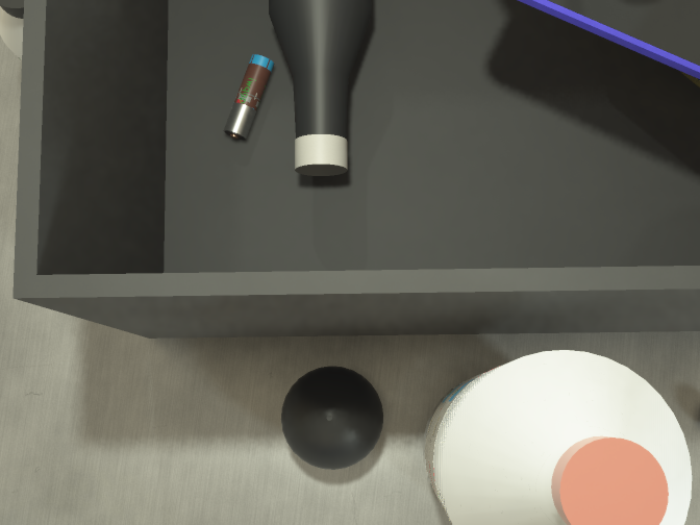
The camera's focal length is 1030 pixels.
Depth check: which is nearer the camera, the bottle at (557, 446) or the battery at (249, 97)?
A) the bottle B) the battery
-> A
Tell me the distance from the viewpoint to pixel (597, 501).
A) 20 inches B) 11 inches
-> B
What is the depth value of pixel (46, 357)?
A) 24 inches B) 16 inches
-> A
